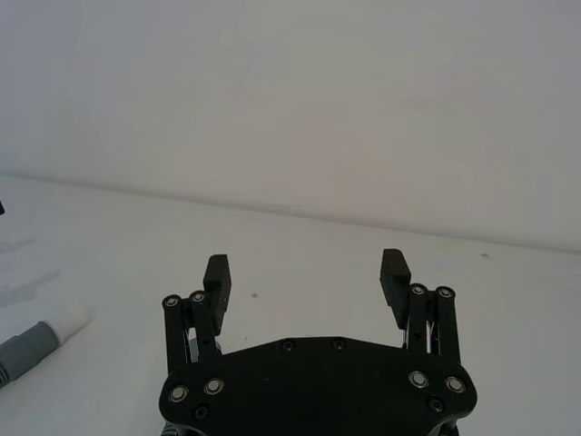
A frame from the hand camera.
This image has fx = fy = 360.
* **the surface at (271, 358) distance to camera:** 11 cm
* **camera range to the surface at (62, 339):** 30 cm
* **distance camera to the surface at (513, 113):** 38 cm
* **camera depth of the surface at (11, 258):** 41 cm
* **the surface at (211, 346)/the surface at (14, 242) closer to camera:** the surface at (211, 346)
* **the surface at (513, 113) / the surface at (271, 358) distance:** 39 cm
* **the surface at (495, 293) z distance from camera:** 38 cm
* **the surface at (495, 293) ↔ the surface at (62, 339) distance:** 42 cm
